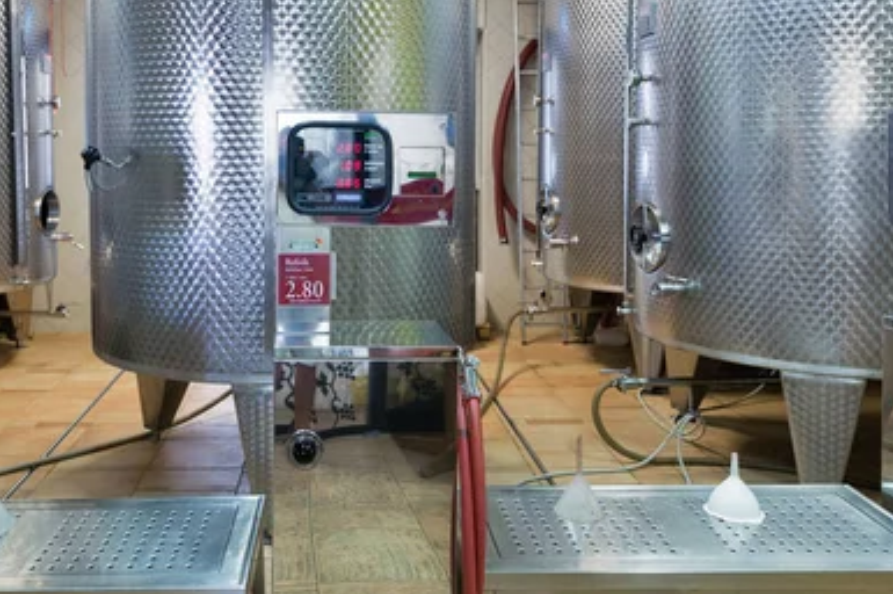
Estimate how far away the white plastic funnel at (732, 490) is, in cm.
180.4
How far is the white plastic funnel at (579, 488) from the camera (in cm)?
181.9
